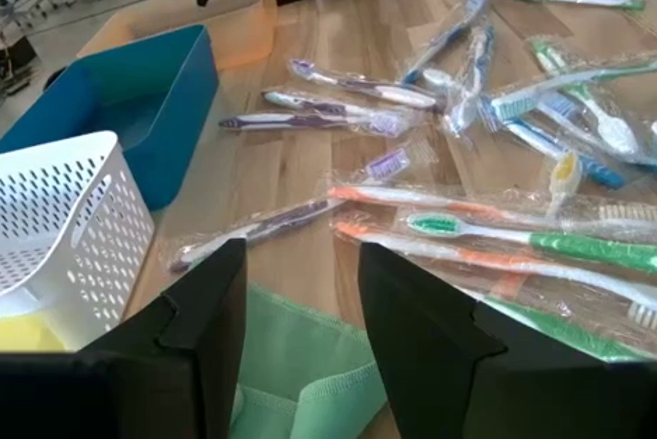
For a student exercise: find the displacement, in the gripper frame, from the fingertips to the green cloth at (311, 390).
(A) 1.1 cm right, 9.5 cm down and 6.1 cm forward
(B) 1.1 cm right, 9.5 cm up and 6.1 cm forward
A
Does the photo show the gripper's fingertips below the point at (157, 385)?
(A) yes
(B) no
B
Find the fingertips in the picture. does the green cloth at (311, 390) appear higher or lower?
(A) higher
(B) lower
B
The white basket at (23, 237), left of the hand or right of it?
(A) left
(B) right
A
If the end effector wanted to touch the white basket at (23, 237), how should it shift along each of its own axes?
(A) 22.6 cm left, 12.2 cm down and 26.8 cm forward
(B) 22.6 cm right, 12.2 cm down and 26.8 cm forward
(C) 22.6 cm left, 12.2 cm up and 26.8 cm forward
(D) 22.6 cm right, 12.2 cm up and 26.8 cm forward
A
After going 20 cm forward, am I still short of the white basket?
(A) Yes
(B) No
A
